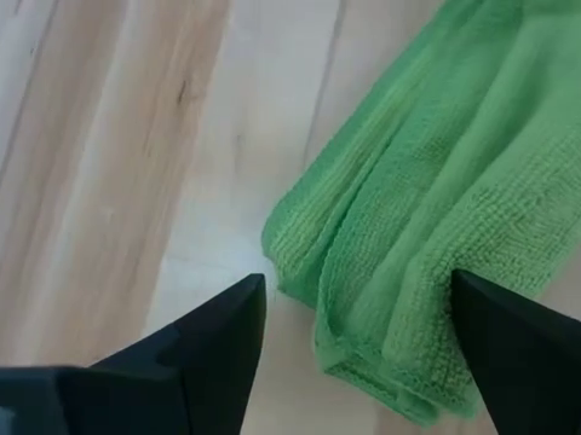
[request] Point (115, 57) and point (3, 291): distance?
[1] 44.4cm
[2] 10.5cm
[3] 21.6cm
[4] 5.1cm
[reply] [2]
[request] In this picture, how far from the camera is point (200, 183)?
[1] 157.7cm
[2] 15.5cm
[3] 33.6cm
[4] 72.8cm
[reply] [2]
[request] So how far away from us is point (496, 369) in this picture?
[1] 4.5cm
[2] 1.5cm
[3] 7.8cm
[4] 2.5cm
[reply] [3]
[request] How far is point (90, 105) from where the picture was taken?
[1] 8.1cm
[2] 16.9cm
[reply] [2]
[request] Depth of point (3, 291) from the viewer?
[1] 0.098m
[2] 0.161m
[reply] [2]
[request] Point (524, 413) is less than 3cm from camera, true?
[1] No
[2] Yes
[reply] [1]
